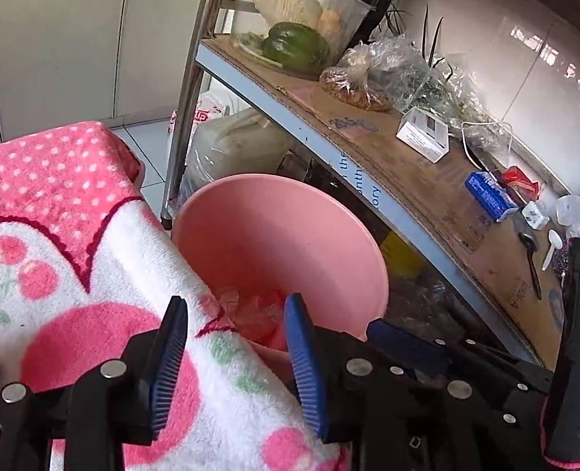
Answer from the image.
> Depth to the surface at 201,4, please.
It's about 48.0 cm away.
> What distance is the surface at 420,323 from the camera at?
Roughly 53.9 cm from the viewpoint.
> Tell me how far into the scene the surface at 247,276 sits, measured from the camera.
49.5 cm.
